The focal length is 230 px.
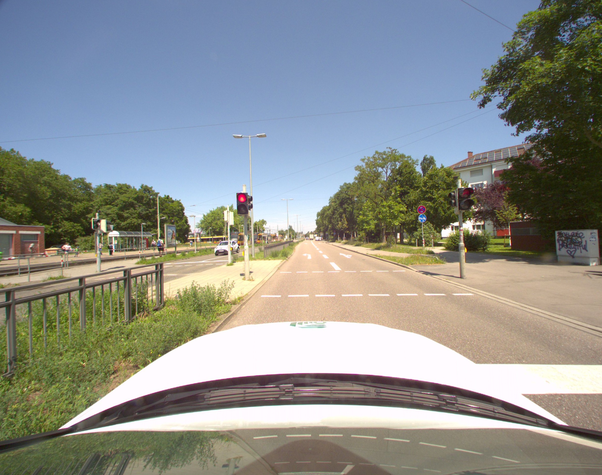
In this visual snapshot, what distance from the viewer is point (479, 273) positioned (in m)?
8.16

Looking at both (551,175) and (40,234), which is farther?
(40,234)

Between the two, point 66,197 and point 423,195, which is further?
point 66,197

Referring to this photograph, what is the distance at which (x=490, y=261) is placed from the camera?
10.9 m

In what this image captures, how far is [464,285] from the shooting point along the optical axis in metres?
6.74

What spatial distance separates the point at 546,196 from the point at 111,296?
17.3m

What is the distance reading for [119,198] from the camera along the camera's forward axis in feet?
163

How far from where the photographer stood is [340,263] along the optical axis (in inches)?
507

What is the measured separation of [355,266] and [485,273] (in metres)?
5.17

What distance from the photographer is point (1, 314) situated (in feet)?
17.1

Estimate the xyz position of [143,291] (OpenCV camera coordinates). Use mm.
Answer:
(-2923, 999, 4083)

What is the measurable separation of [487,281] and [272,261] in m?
9.87

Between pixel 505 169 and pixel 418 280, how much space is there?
9.51 meters

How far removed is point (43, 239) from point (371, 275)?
34366mm

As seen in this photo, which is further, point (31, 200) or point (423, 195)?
point (31, 200)

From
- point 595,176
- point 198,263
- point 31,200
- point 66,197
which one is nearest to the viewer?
point 595,176

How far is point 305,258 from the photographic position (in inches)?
637

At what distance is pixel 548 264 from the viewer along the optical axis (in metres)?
9.29

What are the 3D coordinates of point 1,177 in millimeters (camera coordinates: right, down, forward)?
(-56219, -10685, 41699)

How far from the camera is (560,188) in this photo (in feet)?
34.5

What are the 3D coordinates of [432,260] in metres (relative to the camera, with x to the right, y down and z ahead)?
(6.31, 1.17, 11.14)

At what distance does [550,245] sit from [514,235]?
7195mm

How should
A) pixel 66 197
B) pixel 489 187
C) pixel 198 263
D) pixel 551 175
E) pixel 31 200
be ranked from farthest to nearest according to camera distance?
pixel 66 197 > pixel 31 200 > pixel 489 187 > pixel 198 263 > pixel 551 175
